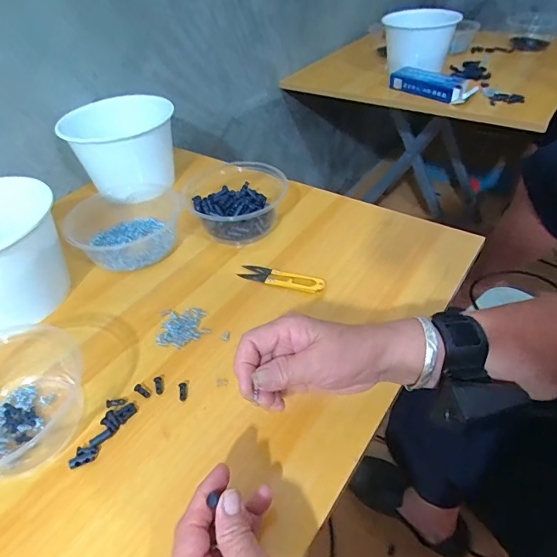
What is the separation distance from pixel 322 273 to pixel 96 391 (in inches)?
10.11

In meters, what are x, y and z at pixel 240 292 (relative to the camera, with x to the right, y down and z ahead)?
(-0.042, 0.016, 0.456)

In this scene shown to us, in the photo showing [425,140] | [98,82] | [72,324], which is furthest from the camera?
[425,140]

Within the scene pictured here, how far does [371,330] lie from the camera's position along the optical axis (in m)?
0.296

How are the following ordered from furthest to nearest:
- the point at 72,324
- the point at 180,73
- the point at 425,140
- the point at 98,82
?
1. the point at 425,140
2. the point at 180,73
3. the point at 98,82
4. the point at 72,324

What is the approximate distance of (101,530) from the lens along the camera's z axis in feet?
0.956

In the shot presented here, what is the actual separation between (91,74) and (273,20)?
1.330 ft

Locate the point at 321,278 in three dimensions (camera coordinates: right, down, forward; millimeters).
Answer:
(48, 0, 455)

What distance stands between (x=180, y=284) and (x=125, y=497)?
0.232 m

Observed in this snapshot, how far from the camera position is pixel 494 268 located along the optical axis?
3.036 ft

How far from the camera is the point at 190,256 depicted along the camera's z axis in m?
0.510

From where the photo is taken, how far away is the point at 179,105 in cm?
72.4

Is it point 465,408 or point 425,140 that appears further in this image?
point 425,140

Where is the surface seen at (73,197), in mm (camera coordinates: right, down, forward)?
(-316, -125, 631)

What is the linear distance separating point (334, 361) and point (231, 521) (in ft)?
0.383

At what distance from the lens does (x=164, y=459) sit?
32.8cm

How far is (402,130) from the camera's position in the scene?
3.049ft

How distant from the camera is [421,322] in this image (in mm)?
312

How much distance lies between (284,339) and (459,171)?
105.9cm

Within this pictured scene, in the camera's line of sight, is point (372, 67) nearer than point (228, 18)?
No

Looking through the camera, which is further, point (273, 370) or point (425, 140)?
point (425, 140)

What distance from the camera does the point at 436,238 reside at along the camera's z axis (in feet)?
1.629

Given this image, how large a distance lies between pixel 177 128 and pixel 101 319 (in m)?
0.432
